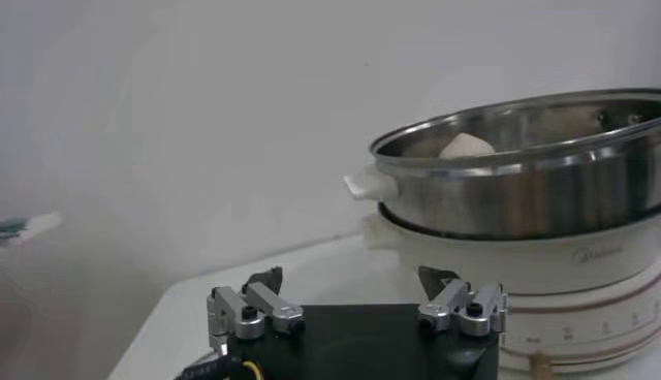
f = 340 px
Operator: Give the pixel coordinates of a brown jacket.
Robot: I'd need a view that shows the brown jacket, and this one doesn't.
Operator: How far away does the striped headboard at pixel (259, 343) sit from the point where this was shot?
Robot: No striped headboard in view, so I can't say.
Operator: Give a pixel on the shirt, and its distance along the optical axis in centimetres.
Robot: I can't see the shirt here.
